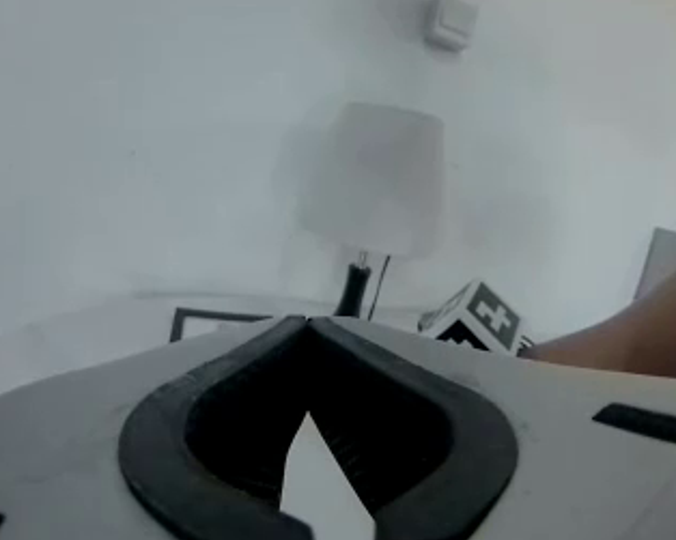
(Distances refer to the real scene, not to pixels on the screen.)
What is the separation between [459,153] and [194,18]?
569 millimetres

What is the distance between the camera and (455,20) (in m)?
0.463

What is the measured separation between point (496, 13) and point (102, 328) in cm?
91.4

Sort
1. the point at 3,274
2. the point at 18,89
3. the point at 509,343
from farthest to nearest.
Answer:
the point at 3,274 → the point at 18,89 → the point at 509,343

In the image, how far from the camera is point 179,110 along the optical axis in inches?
18.19

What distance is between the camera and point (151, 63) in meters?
0.416

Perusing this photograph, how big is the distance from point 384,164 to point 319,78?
10.13 inches

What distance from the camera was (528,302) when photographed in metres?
0.826

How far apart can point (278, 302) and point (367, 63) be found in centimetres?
47.4

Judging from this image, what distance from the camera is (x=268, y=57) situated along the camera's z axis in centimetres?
45.7

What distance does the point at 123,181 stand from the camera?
1.607ft

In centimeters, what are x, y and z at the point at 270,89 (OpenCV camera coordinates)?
(-11.3, -30.2, 48.2)

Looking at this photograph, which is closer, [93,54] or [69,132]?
[93,54]

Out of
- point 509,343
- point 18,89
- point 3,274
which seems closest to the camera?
point 509,343

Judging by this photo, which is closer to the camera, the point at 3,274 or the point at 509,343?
the point at 509,343

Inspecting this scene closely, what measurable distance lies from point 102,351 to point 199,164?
0.330 metres

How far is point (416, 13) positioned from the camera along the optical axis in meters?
0.480

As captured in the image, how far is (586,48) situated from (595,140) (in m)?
0.240

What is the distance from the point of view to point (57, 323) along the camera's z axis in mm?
369

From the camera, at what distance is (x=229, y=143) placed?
1.657 ft

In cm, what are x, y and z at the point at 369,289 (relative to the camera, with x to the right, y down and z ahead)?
(6.3, 4.0, 68.2)

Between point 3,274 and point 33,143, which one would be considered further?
point 3,274

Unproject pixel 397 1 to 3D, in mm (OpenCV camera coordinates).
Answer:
(126, -482, 461)
